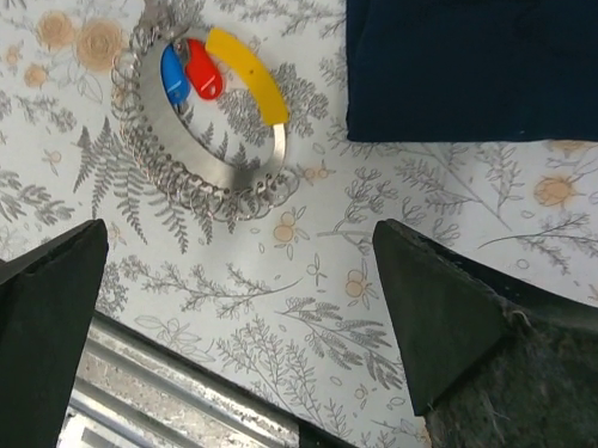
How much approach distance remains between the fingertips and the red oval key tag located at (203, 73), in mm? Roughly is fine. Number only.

175

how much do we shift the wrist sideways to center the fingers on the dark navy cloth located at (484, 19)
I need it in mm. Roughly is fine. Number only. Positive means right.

+134

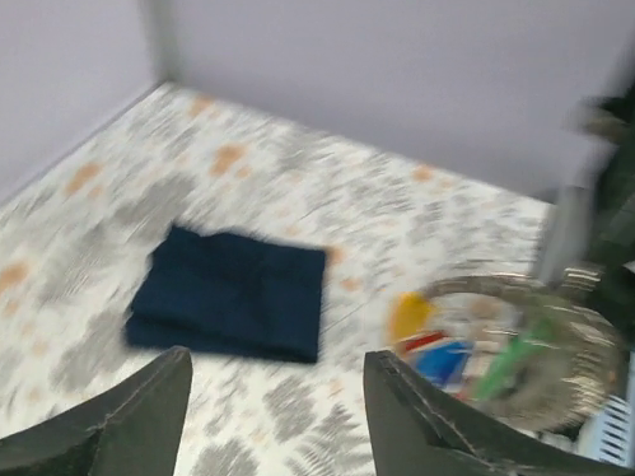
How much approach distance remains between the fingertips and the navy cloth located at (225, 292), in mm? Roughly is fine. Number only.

292

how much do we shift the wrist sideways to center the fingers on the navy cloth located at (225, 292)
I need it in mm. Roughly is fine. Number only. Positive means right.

-66

